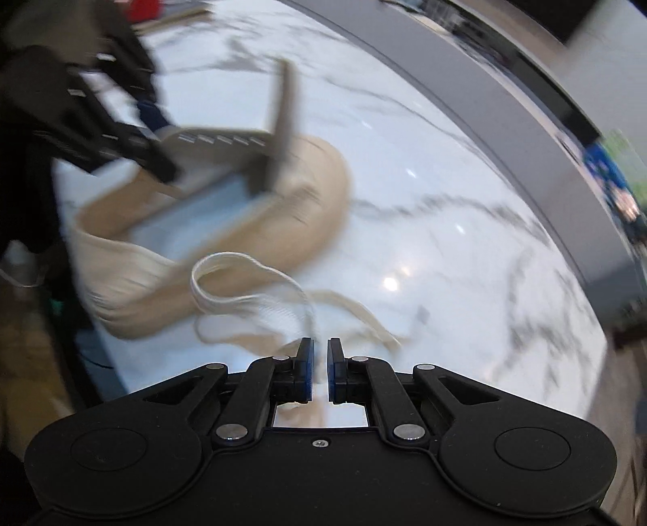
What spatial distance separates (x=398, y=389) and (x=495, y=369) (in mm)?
273

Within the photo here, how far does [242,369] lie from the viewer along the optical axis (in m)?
0.22

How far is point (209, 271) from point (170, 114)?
0.25 metres

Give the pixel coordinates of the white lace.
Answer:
(251,291)

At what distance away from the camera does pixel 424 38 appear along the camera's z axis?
1.14 m

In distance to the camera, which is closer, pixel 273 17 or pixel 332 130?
pixel 332 130

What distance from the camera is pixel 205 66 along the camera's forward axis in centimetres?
36.1

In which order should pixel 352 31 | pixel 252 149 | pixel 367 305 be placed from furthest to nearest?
pixel 352 31 → pixel 367 305 → pixel 252 149

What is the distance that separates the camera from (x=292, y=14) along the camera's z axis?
52.7cm

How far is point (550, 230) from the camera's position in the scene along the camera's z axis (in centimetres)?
113.1

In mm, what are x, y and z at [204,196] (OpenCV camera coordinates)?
(-100, -66, 242)

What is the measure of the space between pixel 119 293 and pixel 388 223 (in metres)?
0.26

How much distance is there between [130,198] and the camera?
18.1 cm

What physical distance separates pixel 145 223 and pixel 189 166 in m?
0.06

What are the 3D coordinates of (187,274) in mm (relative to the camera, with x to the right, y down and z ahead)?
(-83, 1, 175)

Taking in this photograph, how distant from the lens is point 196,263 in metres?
0.17

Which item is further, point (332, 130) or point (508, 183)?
point (508, 183)

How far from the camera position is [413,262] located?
303 millimetres
